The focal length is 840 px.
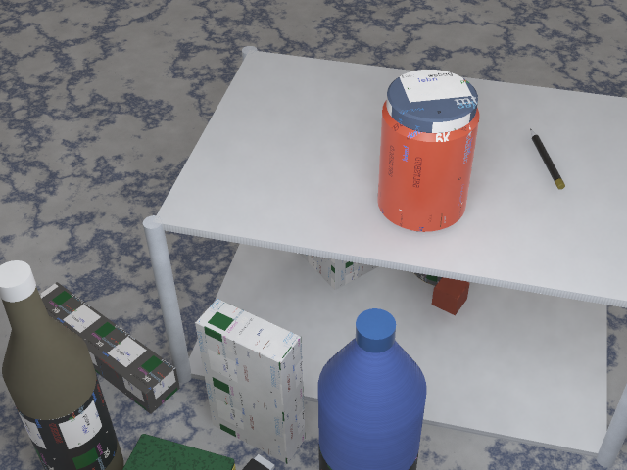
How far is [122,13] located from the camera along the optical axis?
5.157 ft

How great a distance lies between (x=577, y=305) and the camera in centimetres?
103.0

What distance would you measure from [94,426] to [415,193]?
1.225ft

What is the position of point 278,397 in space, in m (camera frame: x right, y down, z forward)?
(-0.033, 0.156, 0.807)

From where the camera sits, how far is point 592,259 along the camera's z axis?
2.485ft

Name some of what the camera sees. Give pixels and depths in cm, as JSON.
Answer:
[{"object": "bottle", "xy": [53, 381], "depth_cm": 73.0}, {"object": "pen", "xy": [548, 161], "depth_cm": 84.8}, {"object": "box", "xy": [253, 379], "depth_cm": 81.2}, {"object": "jar", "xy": [427, 149], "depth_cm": 71.1}]

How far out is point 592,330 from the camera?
3.283 ft

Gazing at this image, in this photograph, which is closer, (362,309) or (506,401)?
(506,401)

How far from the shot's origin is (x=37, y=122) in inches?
52.32

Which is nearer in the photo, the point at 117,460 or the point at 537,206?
the point at 537,206

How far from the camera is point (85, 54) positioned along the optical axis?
1.471 m

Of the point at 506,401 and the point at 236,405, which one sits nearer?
the point at 236,405

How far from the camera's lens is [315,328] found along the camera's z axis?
1009 millimetres

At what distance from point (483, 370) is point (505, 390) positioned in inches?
1.34

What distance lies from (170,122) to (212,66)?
16.9 centimetres

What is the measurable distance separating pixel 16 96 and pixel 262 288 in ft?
1.995

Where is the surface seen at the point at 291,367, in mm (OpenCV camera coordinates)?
(-21, 126, 795)

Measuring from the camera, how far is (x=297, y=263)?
3.567 ft
